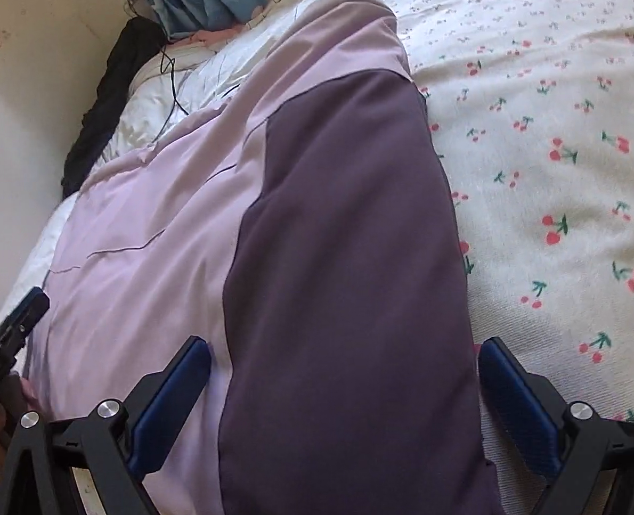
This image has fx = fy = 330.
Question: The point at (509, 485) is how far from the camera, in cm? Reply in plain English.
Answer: I'd estimate 7.0 cm.

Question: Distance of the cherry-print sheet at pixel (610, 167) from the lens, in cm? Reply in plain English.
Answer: About 9.8 cm.

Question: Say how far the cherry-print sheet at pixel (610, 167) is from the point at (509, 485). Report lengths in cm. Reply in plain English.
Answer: About 13.6 cm apart.

